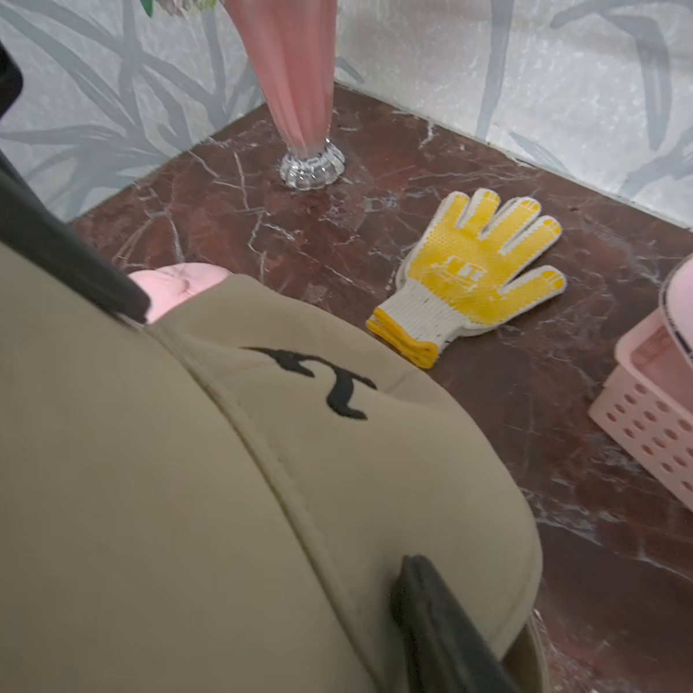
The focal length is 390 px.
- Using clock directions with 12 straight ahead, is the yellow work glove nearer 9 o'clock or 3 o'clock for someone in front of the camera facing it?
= 9 o'clock
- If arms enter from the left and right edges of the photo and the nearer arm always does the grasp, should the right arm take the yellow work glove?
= yes
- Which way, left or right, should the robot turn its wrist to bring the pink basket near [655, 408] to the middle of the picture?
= right
